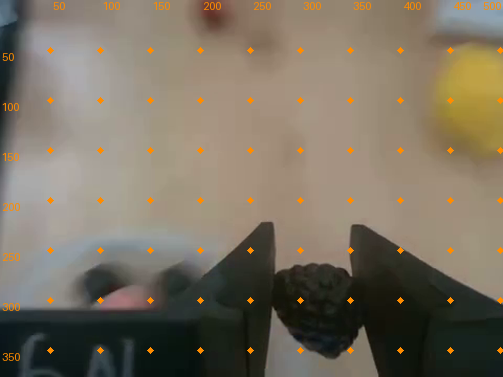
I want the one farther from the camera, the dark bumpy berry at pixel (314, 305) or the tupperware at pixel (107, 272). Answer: the tupperware
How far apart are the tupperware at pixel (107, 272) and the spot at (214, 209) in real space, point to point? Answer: 7.2 cm
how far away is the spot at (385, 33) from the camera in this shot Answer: 22.5 cm
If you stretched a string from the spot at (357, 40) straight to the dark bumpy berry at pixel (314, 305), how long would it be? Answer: 20.6 cm
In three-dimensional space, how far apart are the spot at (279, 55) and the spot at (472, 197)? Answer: 16.0 cm
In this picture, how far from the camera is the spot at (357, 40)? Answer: 23.0 cm
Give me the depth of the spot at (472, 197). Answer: 17.9 cm
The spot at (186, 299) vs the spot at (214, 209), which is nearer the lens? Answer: the spot at (186, 299)
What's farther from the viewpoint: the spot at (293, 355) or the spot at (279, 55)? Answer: the spot at (279, 55)
